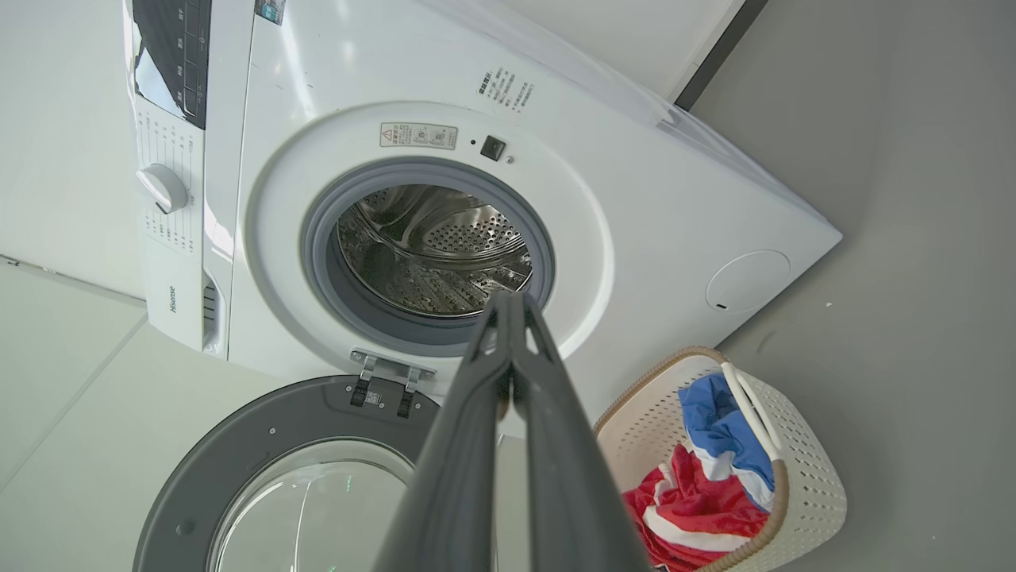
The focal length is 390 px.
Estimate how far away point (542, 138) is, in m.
0.397
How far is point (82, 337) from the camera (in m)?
1.124
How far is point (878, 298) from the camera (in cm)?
45.7
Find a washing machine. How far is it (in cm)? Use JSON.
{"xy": [403, 164], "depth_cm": 43.6}
